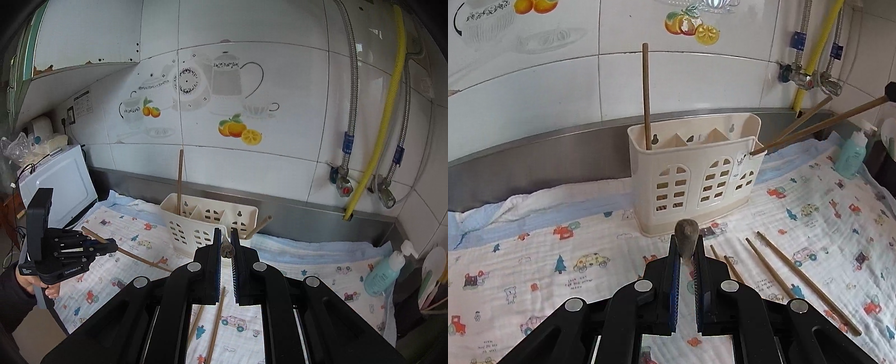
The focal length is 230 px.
**Question:** Estimate the camera's range to the teal pump bottle at 851,156.
**Answer:** 430 millimeters

**Question:** What's the depth to the cream perforated plastic utensil caddy at 695,182?
**Answer:** 274 millimeters

**Question:** The spot at pixel 607,223 vs the spot at pixel 712,102: is the first one farther from the camera? Yes or no?
**Answer:** no

**Question:** Who's closer to the camera, the spot at pixel 638,29 or the spot at pixel 770,86?
**Answer:** the spot at pixel 638,29

